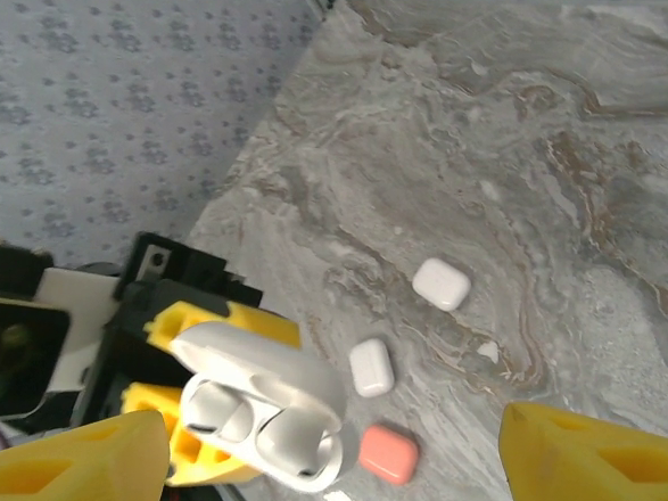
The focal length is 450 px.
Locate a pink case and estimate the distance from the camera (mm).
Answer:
[389,454], 429 mm

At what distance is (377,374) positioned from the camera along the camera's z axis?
46.4 cm

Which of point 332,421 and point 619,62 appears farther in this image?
point 619,62

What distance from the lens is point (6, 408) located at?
0.150 meters

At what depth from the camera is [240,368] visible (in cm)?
12.5

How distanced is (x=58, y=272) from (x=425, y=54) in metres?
0.588

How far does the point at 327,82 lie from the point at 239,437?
0.670m

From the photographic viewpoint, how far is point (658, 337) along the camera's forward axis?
14.56 inches

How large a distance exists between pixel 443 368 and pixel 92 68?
61.7cm

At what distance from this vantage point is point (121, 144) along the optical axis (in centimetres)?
69.2

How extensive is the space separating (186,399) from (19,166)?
62.9cm

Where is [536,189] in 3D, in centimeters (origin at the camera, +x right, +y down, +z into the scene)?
(21.5, -6.4, 47.3)

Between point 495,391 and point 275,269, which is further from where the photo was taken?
point 275,269

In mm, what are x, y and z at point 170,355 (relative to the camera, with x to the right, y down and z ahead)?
(-74, 47, 197)

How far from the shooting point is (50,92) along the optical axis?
602 millimetres

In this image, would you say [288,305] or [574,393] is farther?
[288,305]

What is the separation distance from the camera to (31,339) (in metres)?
0.154

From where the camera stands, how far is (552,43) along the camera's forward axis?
20.91 inches
